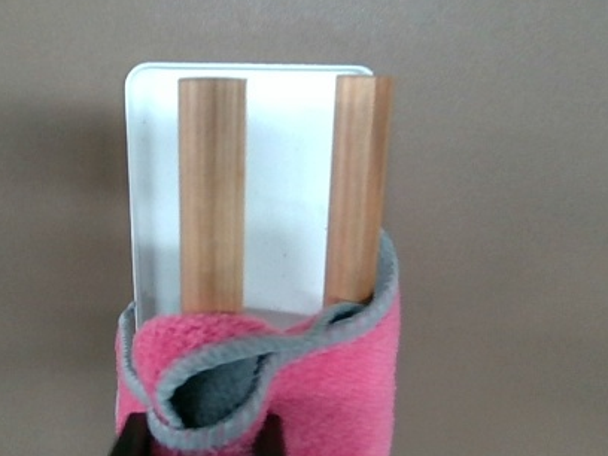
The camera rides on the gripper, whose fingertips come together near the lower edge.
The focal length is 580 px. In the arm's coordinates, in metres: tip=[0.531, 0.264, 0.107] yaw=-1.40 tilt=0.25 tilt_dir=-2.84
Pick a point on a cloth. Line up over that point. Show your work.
Cloth: pixel (337, 418)
Where the gripper would land: (200, 446)
Gap right in the image ≈ 0.038 m
Gap up in the image ≈ 0.012 m
Image right, in the arm's axes = (cos(yaw), sin(yaw)) = (cos(-1.40), sin(-1.40)) = (0.170, -0.985)
Image up, in the arm's axes = (-sin(yaw), cos(yaw)) = (0.985, 0.170)
Move = gap right × image right + gap up × image up = 0.038 × (0.170, -0.985) + 0.012 × (0.985, 0.170) = (0.018, -0.035) m
New position = tip + move = (0.531, 0.264) + (0.018, -0.035) = (0.549, 0.229) m
Distance to move = √(0.018² + (-0.035)²) = 0.039 m
Lined up already (within 0.02 m)? 0.039 ≥ 0.02, so no
